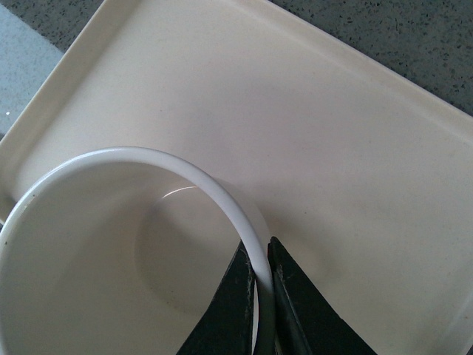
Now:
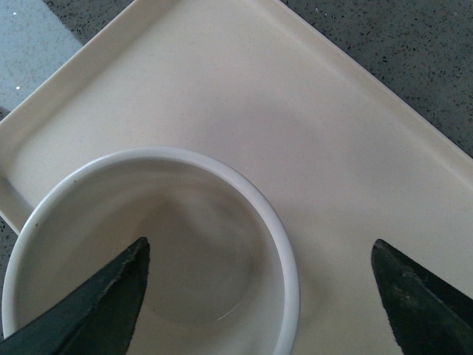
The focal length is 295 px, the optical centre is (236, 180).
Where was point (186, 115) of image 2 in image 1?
[164, 110]
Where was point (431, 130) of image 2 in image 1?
[404, 82]
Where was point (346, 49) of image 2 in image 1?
[310, 17]
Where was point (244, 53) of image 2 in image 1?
[210, 41]
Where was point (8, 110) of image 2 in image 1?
[3, 134]
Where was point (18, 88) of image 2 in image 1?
[8, 113]
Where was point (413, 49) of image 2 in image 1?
[377, 4]
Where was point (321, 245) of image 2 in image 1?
[311, 213]
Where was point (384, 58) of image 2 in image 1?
[349, 19]
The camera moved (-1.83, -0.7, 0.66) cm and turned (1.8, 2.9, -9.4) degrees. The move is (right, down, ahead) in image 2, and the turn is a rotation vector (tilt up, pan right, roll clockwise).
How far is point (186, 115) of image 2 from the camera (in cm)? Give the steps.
Match in image 1: (164, 110)
Lens distortion: small
Corrected for the turn = (164, 110) rotated by (-1.8, -2.9, 9.4) degrees = (160, 107)
Shift in x = 160 - 186 = -26 px
Pixels from centre = 160 - 236 = -76 px
Depth = (focal length * move right - pixels from centre * move ahead) / shift = (295 * (-1.83) - (-76) * 0.66) / (-26) = (-539.85 - (-50.16)) / (-26) = -489.69 / (-26) = 18.8 cm
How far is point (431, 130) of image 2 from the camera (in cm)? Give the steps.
Match in image 1: (404, 82)
Lens distortion: small
Corrected for the turn = (404, 82) rotated by (-1.8, -2.9, 9.4) degrees = (396, 121)
Shift in x = 396 - 431 = -35 px
Pixels from centre = 396 - 236 = 160 px
Depth = (focal length * move right - pixels from centre * move ahead) / shift = (295 * (-1.83) - 160 * 0.66) / (-35) = (-539.85 - 105.6) / (-35) = -645.45 / (-35) = 18.4 cm
